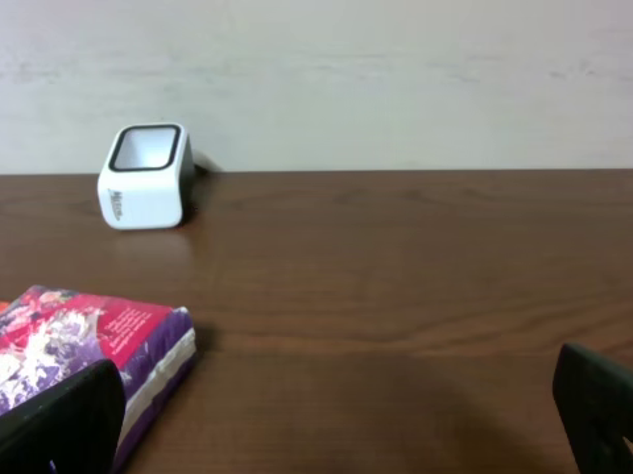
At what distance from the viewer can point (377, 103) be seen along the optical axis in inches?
21.99

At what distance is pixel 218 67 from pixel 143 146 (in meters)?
0.144

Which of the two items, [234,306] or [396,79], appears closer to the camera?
[234,306]

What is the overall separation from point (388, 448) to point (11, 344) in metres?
0.233

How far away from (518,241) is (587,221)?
3.89 inches

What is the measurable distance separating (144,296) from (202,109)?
0.296 m

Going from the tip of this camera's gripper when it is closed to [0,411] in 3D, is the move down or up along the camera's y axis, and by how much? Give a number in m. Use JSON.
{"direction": "down", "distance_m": 0.050}

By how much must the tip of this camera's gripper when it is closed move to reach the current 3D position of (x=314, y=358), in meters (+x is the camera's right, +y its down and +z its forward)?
(-0.004, 0.055, 0.219)

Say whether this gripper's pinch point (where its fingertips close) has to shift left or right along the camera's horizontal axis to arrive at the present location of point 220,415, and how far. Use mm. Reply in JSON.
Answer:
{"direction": "left", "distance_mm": 64}

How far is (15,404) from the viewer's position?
0.213 m

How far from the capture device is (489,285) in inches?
14.90

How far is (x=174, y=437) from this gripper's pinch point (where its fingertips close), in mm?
211

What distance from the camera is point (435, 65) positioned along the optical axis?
53.0 centimetres

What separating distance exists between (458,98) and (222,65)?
30.7 centimetres

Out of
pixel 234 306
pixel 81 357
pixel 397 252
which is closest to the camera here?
pixel 81 357

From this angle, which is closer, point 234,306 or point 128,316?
point 128,316

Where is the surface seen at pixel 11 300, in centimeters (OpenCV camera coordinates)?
(-27.2, 5.7, 38.7)

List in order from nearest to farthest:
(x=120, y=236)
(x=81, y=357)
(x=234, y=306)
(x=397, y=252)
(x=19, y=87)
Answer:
(x=81, y=357)
(x=234, y=306)
(x=397, y=252)
(x=120, y=236)
(x=19, y=87)

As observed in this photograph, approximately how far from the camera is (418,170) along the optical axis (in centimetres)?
60.3

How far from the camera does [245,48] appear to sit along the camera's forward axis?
1.756ft

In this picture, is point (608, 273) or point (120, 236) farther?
point (120, 236)

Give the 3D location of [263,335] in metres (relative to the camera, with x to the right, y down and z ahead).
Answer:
(-0.041, 0.077, 0.337)

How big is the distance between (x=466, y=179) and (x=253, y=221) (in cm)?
29.1

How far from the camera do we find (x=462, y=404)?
0.274 meters

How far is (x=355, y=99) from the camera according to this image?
1.832 feet

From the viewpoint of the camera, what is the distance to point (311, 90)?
0.556 metres

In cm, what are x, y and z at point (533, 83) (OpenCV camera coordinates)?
(27.7, -19.6, 53.3)
